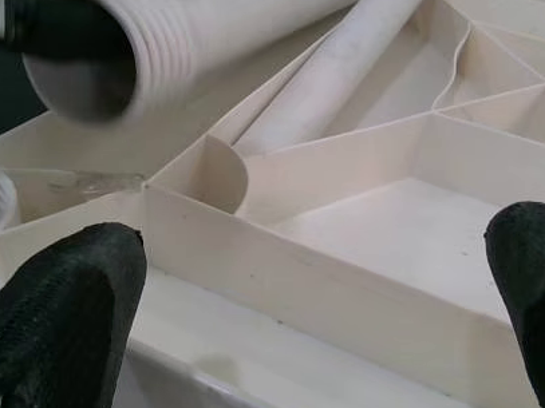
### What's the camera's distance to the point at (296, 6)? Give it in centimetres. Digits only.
29.2

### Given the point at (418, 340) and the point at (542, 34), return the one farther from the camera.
point at (542, 34)

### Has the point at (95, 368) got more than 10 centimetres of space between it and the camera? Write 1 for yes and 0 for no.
0

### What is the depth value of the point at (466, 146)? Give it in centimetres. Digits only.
24.1

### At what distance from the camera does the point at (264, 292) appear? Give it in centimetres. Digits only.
18.4

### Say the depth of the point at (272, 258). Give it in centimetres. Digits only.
17.6

